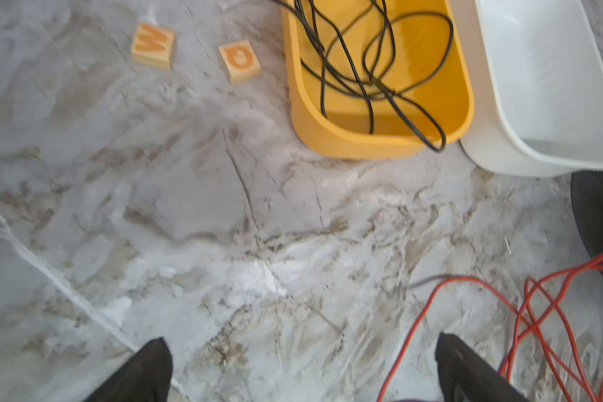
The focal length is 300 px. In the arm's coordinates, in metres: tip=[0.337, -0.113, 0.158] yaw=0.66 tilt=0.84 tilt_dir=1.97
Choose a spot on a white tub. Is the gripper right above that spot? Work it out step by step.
White tub: pixel (547, 129)
Going straight down, the gripper lands at: (249, 325)
Offset right in the picture ~ 0.351 m
Offset up in the picture ~ 0.198 m
Picture right, in the arm's axes = (cos(yaw), sin(yaw)) = (cos(0.66), sin(0.66)) = (0.790, 0.613)
Picture up, in the arm's axes = (-sin(yaw), cos(yaw)) = (-0.613, 0.790)
Move = offset right * picture right + offset up * picture up = 0.351 * (0.790, 0.613) + 0.198 * (-0.613, 0.790) = (0.156, 0.372) m
Target = tip + move = (0.337, -0.113) + (0.156, 0.372) = (0.493, 0.259) m
Length of the move = sqrt(0.156**2 + 0.372**2) = 0.403 m
Lined up (within 0.02 m)? 0.403 >= 0.02, so no
